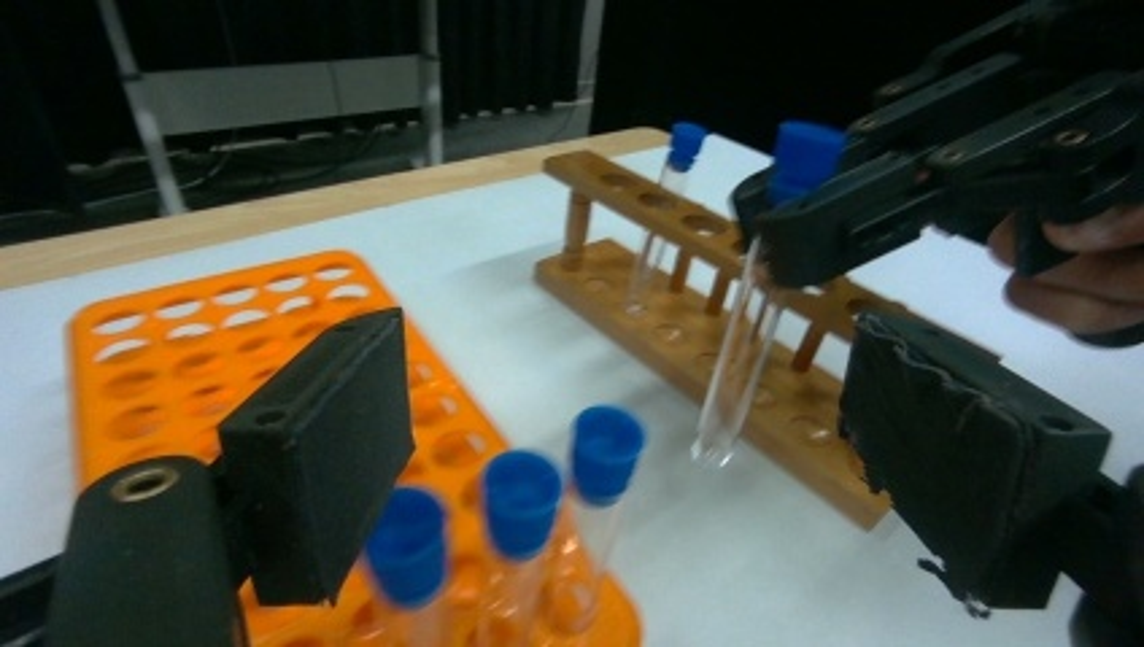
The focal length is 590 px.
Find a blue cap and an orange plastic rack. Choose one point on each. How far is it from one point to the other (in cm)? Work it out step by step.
Blue cap: pixel (605, 427), depth ≈ 13.0 cm
Orange plastic rack: pixel (179, 343), depth ≈ 24.2 cm
Gap in the image plane ≈ 17.2 cm
Depth gap = 24.2 − 13.0 = 11.2 cm
Straight-line distance = √(gap in the image plane² + depth gap²) = √(17.2² + 11.2²) = 20.5 cm
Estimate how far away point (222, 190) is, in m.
1.777
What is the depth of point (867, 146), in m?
0.174
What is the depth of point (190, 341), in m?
0.248
